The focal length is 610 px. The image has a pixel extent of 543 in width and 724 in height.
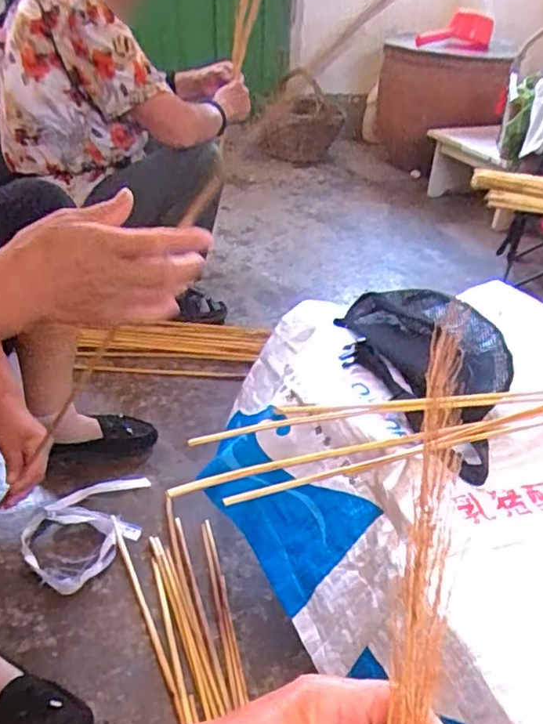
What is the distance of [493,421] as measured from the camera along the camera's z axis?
71.6cm

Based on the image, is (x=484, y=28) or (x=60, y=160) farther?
(x=484, y=28)

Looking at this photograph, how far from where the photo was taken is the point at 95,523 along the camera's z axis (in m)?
0.957

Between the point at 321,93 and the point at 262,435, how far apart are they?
2.040 meters

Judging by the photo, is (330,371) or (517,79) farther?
(517,79)

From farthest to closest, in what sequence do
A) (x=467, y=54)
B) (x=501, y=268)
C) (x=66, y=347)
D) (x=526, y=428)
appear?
1. (x=467, y=54)
2. (x=501, y=268)
3. (x=66, y=347)
4. (x=526, y=428)

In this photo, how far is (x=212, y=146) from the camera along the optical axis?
4.340 ft

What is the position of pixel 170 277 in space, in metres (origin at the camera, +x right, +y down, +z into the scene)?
(-0.083, -0.067, 0.518)

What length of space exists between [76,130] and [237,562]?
94.3cm

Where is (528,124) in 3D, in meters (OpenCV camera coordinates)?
(0.674, -0.611, 1.659)

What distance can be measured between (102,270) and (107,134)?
0.920 metres

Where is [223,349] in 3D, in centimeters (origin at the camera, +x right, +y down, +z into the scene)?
(-10.9, -2.3, 141.5)

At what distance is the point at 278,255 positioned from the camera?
5.876 ft

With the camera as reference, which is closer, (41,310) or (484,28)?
(41,310)

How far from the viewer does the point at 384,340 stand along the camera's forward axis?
32.92 inches

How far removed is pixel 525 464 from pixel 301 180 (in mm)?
1756

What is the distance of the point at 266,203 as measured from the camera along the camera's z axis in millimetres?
2166

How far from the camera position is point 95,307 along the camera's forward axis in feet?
1.657

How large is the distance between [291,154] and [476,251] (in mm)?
1149

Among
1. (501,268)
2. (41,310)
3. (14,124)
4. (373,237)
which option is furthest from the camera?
(373,237)

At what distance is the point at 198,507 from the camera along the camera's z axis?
38.73 inches

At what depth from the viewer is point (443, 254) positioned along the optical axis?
1.795m

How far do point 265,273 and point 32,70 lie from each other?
2.238ft
